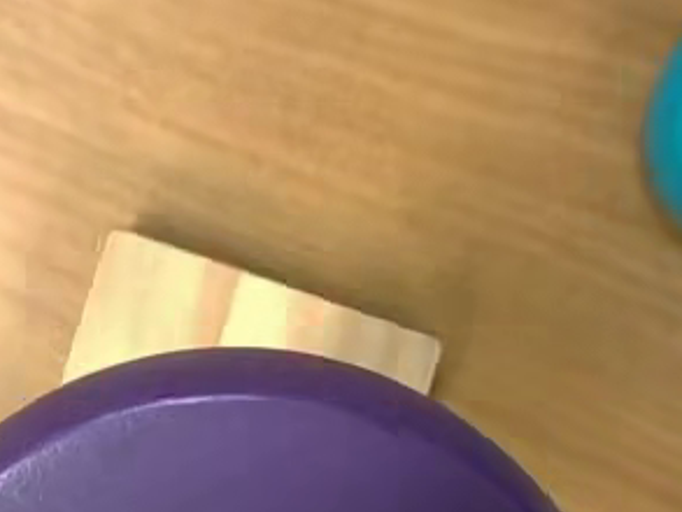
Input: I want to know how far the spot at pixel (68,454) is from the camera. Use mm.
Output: 71mm
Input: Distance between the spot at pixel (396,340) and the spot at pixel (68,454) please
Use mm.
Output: 150mm
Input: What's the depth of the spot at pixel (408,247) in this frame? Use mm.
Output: 235mm
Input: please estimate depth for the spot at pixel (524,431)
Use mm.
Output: 241mm
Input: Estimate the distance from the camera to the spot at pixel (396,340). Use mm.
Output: 216mm
